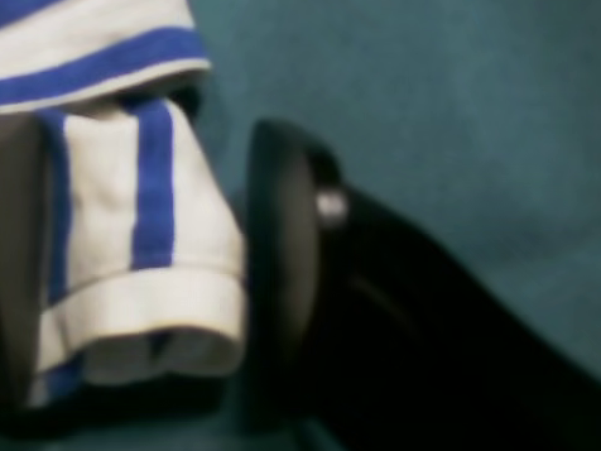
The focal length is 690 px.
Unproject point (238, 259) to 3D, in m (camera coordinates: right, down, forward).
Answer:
(-0.009, 0.005, 0.101)

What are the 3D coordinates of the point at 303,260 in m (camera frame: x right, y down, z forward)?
(0.000, 0.004, 0.089)

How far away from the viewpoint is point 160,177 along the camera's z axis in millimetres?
100

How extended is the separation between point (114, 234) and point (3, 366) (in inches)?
0.96

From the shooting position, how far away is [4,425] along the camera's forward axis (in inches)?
4.81

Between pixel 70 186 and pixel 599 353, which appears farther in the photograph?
pixel 599 353

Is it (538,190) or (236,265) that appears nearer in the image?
(236,265)

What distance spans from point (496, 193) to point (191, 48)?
0.179ft

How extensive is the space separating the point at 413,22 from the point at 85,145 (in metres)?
0.060

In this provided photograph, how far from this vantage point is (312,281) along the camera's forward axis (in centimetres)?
8.7

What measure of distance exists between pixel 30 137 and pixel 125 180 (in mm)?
15

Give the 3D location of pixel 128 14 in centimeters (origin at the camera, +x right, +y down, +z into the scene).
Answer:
(-2.7, -3.3, 10.5)

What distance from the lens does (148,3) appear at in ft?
0.348

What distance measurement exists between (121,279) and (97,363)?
14mm

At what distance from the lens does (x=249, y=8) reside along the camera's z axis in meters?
0.124

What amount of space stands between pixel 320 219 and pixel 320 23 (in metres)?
0.051

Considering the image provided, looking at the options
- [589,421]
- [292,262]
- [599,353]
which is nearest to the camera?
[589,421]

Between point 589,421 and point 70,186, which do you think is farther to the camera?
point 70,186

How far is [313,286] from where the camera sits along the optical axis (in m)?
0.086

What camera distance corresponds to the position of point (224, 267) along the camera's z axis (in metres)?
0.098

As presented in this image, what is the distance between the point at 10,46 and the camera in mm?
107

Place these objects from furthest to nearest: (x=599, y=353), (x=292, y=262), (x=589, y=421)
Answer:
(x=599, y=353) > (x=292, y=262) > (x=589, y=421)

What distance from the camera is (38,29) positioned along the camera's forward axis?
10.8 cm
